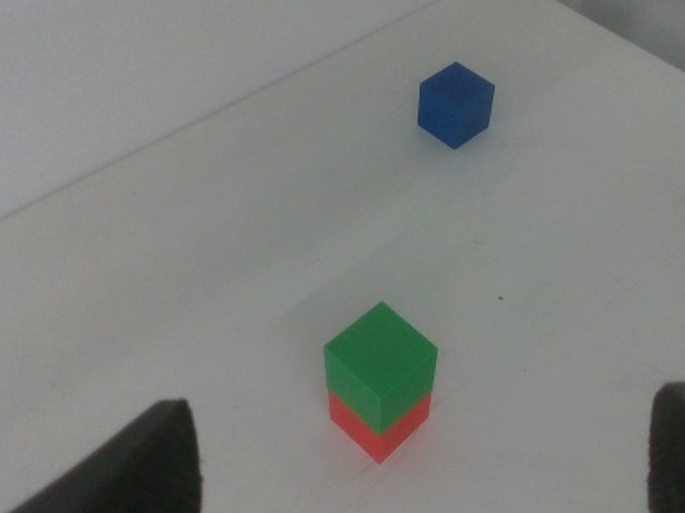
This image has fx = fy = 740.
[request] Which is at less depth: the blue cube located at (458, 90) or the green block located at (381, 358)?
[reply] green block
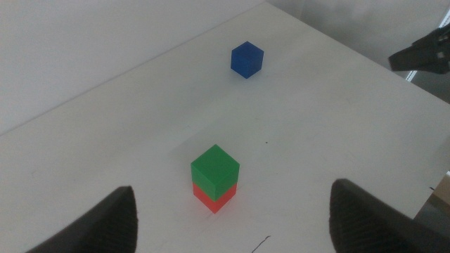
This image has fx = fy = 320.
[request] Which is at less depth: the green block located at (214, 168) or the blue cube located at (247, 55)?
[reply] green block
